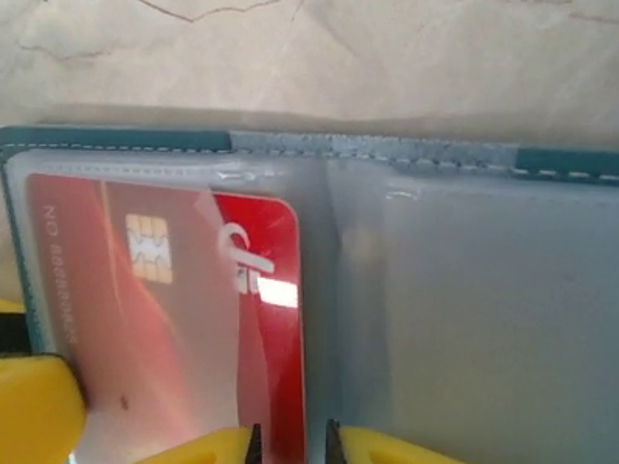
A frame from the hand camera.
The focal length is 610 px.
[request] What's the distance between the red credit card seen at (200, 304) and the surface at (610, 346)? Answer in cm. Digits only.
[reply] 5.7
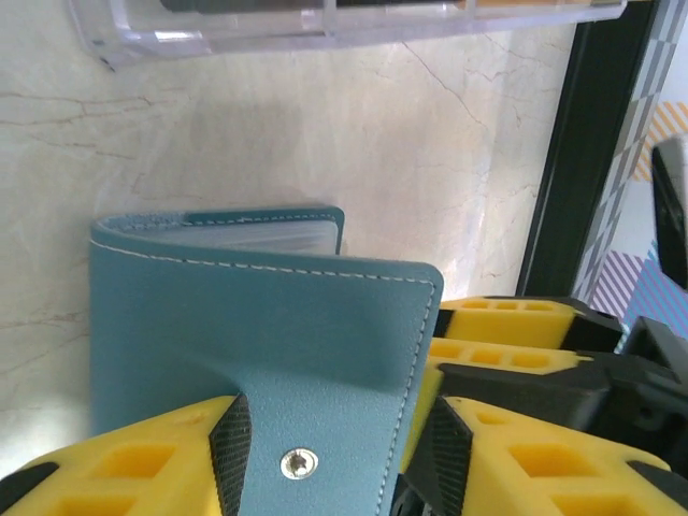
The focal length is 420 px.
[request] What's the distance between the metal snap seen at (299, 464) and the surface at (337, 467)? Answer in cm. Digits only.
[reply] 0.9
